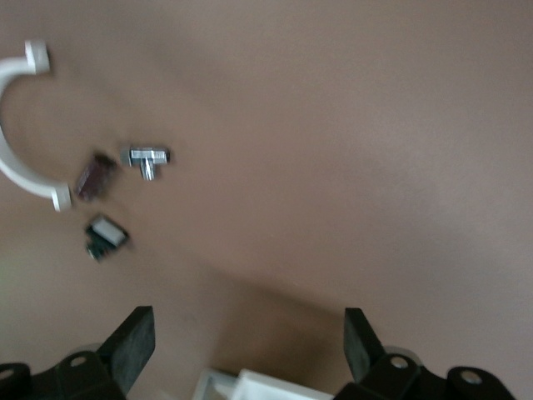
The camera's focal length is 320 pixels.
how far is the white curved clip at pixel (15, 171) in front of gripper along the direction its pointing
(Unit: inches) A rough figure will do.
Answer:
About 10 inches.
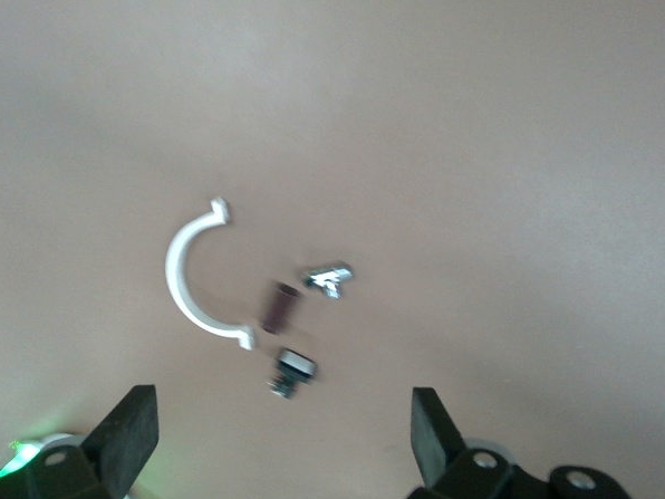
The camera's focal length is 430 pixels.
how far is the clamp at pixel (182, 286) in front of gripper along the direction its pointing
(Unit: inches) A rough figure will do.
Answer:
About 16 inches.
